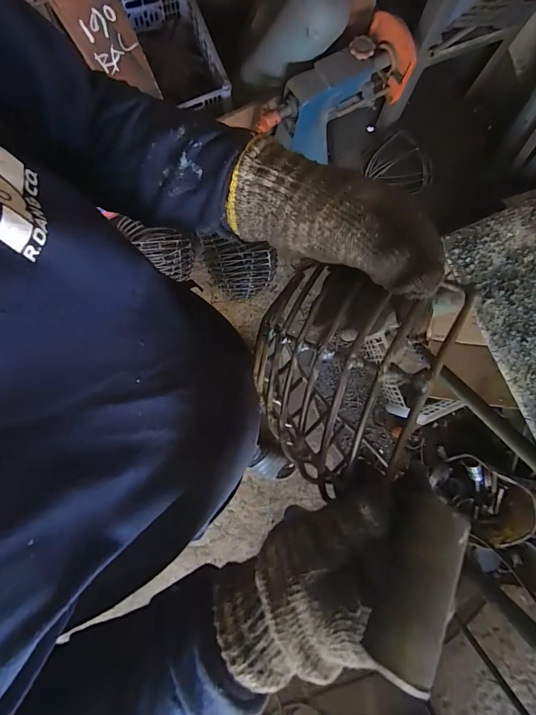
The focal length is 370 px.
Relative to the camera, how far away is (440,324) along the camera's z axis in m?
1.036

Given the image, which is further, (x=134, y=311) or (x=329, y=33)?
(x=329, y=33)

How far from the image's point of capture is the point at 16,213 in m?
0.166

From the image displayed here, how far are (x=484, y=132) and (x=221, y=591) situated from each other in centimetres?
169.8

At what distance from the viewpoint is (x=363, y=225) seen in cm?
20.9

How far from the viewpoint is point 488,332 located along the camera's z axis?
16.33 inches

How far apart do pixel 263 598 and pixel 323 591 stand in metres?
0.038

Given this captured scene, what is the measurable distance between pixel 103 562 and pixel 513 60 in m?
1.691

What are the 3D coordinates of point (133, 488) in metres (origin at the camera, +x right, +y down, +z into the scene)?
(-0.083, 0.077, 0.251)

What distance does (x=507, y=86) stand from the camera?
3.813 feet

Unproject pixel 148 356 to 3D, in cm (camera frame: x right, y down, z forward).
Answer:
(-8.3, -0.5, 26.5)

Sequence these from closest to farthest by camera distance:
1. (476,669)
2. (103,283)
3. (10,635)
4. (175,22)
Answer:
(10,635) < (103,283) < (175,22) < (476,669)

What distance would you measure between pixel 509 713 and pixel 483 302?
1.443 meters

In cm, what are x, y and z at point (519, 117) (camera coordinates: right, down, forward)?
(78.1, -75.2, 103.4)

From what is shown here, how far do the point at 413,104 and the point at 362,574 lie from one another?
171.7 cm

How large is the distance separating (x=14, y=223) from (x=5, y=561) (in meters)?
0.146

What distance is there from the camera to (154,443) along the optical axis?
0.266 m

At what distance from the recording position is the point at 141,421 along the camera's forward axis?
25.8cm

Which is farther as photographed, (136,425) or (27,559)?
(136,425)

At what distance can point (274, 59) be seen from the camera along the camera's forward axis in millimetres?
949

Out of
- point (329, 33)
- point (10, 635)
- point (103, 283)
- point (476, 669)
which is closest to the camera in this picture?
point (10, 635)

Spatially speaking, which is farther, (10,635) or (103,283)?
(103,283)

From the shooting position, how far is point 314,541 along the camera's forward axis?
227 millimetres
